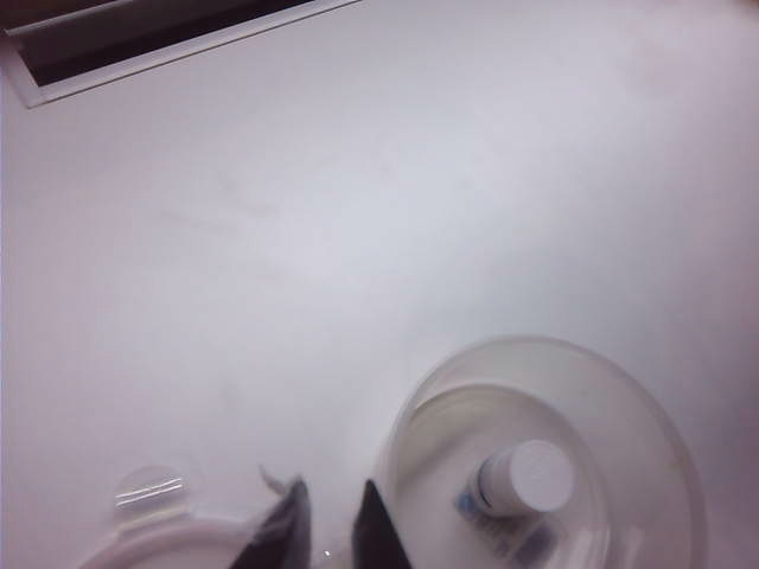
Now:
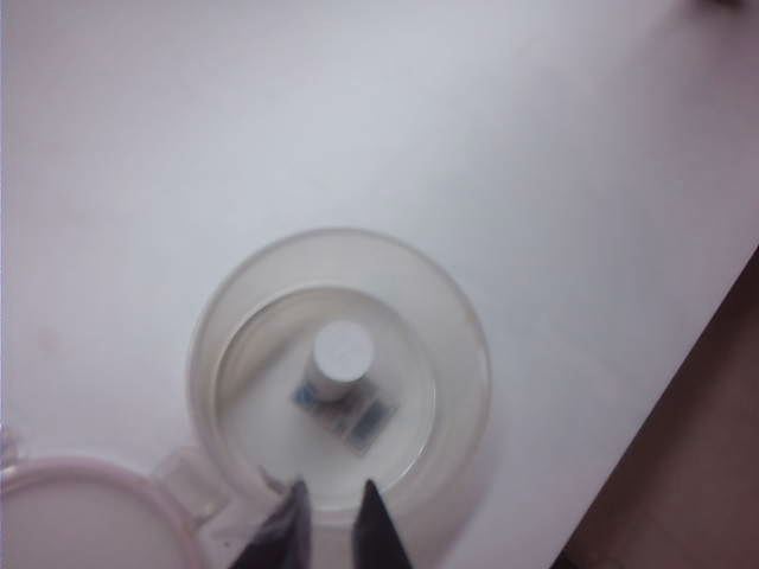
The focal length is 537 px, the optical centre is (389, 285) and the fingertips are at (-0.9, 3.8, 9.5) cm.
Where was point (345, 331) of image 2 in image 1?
[545, 454]
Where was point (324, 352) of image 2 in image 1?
[519, 471]
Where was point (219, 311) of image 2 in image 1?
[419, 395]
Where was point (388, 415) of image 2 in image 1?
[554, 545]
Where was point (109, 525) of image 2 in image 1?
out of view
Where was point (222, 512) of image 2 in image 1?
out of view
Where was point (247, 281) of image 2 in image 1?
[447, 371]
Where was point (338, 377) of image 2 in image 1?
[533, 504]
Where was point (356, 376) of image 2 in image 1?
[550, 507]
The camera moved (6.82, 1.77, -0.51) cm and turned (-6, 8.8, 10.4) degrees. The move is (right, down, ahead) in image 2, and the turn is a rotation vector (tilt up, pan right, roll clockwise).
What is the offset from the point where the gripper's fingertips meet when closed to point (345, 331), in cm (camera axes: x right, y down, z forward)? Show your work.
Same point in image 1: (545, 454)
Lens distortion: small
Without the rotation = (545, 454) rotated by (6, -8.8, -10.4) degrees = (478, 368)
Shift in x = 478 − 345 = 133 px
Pixels from centre = 478 − 389 = 89 px
Depth = (focal length × move right − pixels from centre × move ahead) / shift = (537 × 6.82 − 89 × (-0.51)) / 133 = (3662.34 − (-45.39)) / 133 = 3707.73 / 133 = 27.9 cm
Right of the camera = (x − centre x) × depth / focal length = (345 − 389) × 27.9 / 537 = -2.3 cm
Down from the camera = (y − centre y) × depth / focal length = (331 − 285) × 27.9 / 537 = 2.4 cm
From the fingertips = (right, down, depth) − fingertips = (-2.3, 2.4, 27.9) − (-0.9, 3.8, 9.5) = (-1.4, -1.4, 18.4) cm
If I closed now, would that point be between the fingertips? no
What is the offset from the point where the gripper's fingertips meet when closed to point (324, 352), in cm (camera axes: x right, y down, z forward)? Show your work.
Same point in image 1: (519, 471)
Lens distortion: small
Without the rotation = (519, 471) rotated by (6, -8.8, -10.4) degrees = (457, 388)
Shift in x = 457 − 324 = 133 px
Pixels from centre = 457 − 389 = 68 px
Depth = (focal length × move right − pixels from centre × move ahead) / shift = (537 × 6.82 − 68 × (-0.51)) / 133 = (3662.34 − (-34.68)) / 133 = 3697.02 / 133 = 27.8 cm
Right of the camera = (x − centre x) × depth / focal length = (324 − 389) × 27.8 / 537 = -3.4 cm
Down from the camera = (y − centre y) × depth / focal length = (352 − 285) × 27.8 / 537 = 3.5 cm
From the fingertips = (right, down, depth) − fingertips = (-3.4, 3.5, 27.8) − (-0.9, 3.8, 9.5) = (-2.5, -0.3, 18.3) cm
If I closed now, would that point be between the fingertips? no
